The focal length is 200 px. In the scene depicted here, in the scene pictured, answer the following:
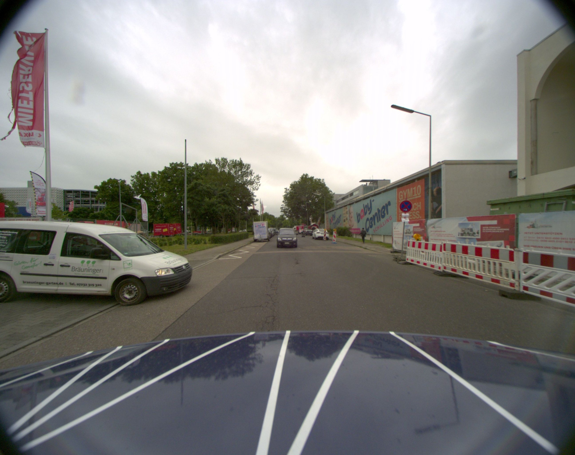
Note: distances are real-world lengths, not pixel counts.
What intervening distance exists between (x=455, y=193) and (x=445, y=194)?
797mm

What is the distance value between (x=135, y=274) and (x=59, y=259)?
1620mm

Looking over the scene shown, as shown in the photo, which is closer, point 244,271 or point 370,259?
point 244,271

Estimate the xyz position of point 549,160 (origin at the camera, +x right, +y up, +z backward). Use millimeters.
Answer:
(14997, 3985, -11618)

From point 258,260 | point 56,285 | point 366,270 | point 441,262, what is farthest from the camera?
point 258,260

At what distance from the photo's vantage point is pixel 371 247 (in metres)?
17.2

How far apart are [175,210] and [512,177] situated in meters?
66.1

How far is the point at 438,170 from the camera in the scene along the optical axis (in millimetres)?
18181

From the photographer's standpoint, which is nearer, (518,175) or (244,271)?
(244,271)

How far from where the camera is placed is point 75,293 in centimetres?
431

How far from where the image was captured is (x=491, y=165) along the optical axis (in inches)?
684

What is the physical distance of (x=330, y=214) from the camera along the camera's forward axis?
62029 millimetres

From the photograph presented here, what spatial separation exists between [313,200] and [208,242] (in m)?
51.3

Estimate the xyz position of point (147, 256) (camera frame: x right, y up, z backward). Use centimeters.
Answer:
(-392, -75, -561)

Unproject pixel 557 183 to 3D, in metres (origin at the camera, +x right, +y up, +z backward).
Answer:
(13.98, 2.38, -10.51)

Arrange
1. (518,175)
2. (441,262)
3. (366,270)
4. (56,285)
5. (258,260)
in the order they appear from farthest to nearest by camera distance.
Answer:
(518,175) > (258,260) > (366,270) > (441,262) > (56,285)

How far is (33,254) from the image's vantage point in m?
5.24

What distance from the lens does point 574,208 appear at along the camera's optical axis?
6318mm

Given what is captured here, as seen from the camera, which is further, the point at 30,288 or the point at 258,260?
the point at 258,260

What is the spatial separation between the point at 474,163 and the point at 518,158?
246 inches

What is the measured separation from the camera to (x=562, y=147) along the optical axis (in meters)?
11.7

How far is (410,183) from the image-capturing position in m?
23.8

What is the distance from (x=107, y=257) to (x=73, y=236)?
0.93 m
